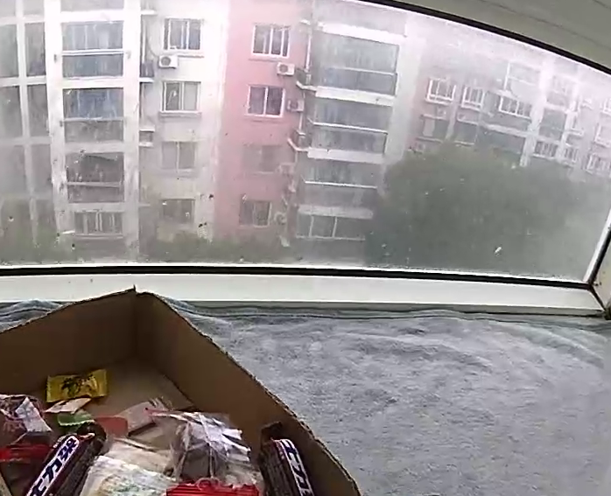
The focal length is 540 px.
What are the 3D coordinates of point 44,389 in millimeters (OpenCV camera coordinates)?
(-199, 106, 368)

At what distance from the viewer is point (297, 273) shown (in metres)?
0.552

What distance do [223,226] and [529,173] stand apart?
341mm

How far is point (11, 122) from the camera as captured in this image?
410 millimetres

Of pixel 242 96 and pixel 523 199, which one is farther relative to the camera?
pixel 523 199

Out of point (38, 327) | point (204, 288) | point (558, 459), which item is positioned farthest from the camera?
point (204, 288)

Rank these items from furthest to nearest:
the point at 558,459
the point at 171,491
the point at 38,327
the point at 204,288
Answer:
the point at 204,288
the point at 558,459
the point at 38,327
the point at 171,491

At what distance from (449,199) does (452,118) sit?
0.287ft

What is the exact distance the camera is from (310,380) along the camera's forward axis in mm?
442

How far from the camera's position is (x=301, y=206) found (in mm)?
523

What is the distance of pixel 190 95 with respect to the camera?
445 mm

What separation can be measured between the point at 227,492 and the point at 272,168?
0.307 m

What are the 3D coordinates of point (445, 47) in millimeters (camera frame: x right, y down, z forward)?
(139, -190, 477)

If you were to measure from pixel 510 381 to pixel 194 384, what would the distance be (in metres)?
0.306

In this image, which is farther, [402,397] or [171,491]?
[402,397]

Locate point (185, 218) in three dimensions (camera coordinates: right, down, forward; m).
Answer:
(-0.111, -0.029, 0.497)

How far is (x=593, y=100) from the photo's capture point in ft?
1.765

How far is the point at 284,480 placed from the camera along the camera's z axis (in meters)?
0.283

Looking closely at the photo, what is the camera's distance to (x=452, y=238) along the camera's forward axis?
23.00 inches

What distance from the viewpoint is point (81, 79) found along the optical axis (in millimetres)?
412

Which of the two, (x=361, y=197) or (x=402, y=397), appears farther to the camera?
(x=361, y=197)

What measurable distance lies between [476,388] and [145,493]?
0.322 meters

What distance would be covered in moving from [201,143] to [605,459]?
0.465 meters
